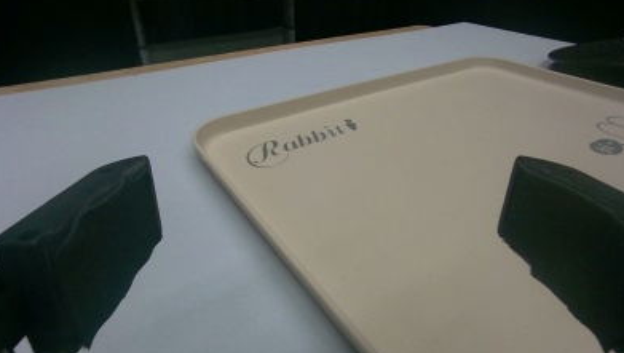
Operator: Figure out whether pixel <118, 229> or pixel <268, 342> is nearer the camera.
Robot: Pixel <118, 229>
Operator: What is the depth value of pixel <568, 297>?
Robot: 0.073 m
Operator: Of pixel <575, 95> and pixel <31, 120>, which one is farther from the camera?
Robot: Pixel <575, 95>
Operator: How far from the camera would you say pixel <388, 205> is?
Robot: 0.205 m
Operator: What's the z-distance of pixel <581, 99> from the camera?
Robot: 0.344 m
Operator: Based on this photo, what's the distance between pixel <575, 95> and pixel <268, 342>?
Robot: 0.387 m
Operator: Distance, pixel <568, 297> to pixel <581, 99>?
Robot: 0.357 m
